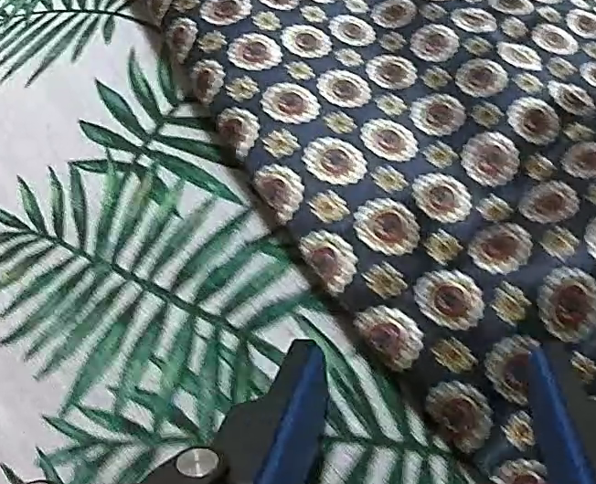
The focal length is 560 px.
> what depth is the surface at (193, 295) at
around 14.4 cm
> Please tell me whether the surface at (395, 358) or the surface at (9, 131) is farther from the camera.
the surface at (9, 131)
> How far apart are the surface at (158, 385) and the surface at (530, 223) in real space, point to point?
around 10.0 cm
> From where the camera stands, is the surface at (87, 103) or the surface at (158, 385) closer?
the surface at (158, 385)
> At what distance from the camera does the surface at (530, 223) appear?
around 13.1 cm
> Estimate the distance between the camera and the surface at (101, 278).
around 14.6 cm
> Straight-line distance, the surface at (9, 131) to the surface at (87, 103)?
around 3.1 cm
